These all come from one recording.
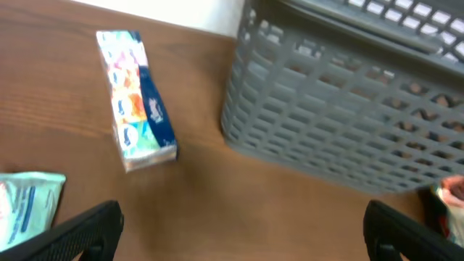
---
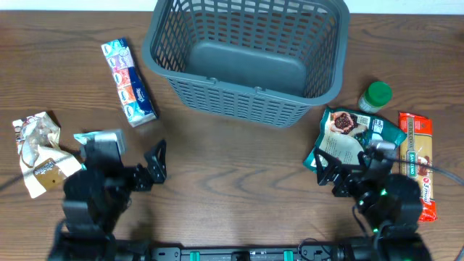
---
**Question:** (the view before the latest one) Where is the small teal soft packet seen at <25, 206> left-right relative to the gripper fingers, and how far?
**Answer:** Left 0.219 m

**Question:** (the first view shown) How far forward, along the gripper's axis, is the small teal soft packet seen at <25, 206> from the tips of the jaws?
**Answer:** Around 0.114 m

